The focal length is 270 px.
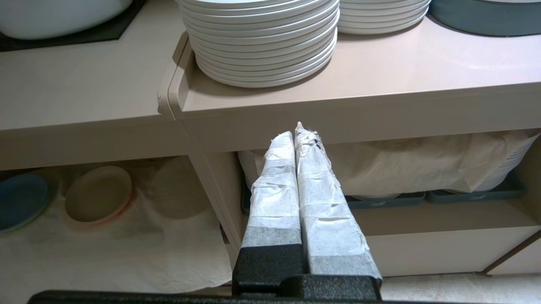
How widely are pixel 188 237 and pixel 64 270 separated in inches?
14.56

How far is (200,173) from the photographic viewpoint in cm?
50.6

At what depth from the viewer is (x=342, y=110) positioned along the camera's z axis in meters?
0.392

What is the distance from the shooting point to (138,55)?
1.687ft

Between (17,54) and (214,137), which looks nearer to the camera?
(214,137)

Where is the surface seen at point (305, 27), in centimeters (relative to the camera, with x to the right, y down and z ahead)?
(4.5, -16.2, 34.6)

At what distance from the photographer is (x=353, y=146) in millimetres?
645

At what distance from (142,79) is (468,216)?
89.8 cm

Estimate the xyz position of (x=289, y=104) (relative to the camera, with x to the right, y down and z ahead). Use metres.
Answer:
(0.026, -0.069, 0.381)

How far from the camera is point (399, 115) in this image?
40.4 cm

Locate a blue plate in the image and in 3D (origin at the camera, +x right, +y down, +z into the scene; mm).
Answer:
[19, 201], at (-781, 148, 834)

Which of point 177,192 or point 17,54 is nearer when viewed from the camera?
point 17,54

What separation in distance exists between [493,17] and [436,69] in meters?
0.139

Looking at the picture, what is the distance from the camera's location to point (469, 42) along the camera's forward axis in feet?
1.440

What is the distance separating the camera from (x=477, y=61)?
40.7 centimetres

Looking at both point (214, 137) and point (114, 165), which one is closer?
point (214, 137)

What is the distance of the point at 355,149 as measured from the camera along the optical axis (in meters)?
0.642

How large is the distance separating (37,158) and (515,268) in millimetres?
1464
